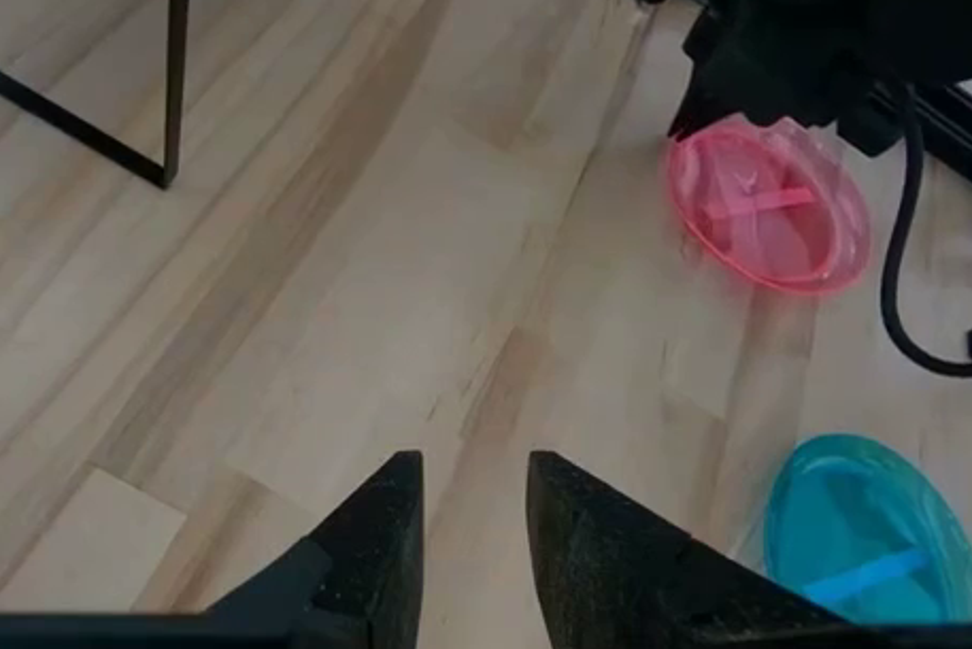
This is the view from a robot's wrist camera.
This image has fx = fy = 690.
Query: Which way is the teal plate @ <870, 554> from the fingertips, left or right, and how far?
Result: Right by 24.8 cm.
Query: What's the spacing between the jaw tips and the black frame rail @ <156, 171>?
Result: 28.4 cm.
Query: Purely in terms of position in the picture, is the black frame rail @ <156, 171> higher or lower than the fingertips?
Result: Higher.
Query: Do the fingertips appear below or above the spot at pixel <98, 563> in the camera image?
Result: Above.
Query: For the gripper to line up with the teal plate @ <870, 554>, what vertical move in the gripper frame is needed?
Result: Down by 17.9 cm.
